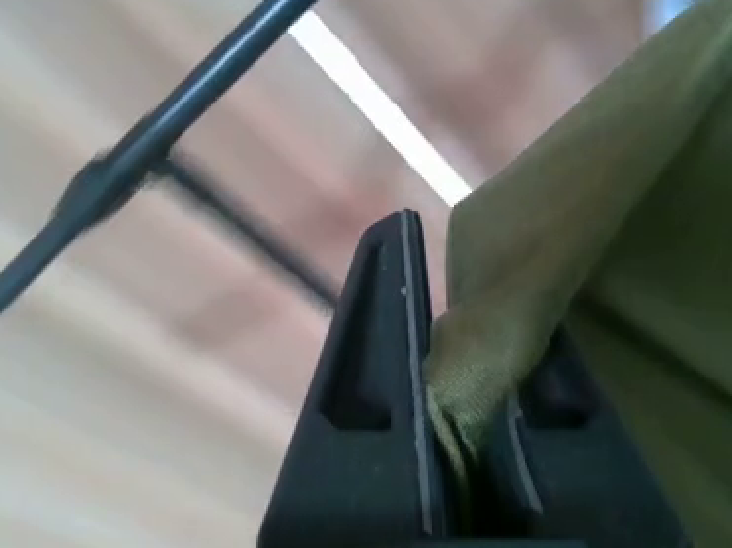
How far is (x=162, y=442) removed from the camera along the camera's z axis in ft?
2.92

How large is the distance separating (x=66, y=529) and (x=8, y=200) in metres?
0.54

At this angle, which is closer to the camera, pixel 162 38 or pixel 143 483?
pixel 162 38

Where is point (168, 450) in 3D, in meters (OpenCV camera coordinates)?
(-0.274, 0.245, 0.901)

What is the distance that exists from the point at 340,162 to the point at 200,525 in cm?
63.9

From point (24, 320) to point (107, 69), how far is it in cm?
32.2

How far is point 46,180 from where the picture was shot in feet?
2.08

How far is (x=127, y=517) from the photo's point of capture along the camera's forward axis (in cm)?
95.3

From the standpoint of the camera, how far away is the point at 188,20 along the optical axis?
22.67 inches

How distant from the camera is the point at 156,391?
838 mm

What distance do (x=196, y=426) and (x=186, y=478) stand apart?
0.338ft

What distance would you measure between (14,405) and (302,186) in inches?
18.11

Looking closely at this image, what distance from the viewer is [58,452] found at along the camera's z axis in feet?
2.81

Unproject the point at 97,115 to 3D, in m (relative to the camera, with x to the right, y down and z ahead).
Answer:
(-0.256, -0.152, 0.614)

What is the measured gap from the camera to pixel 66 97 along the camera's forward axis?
59.9 centimetres

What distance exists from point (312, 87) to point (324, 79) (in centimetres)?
1.4

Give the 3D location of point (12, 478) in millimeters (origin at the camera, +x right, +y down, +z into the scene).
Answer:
(-471, 272, 865)

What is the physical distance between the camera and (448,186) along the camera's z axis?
0.74m

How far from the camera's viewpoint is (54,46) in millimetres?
576
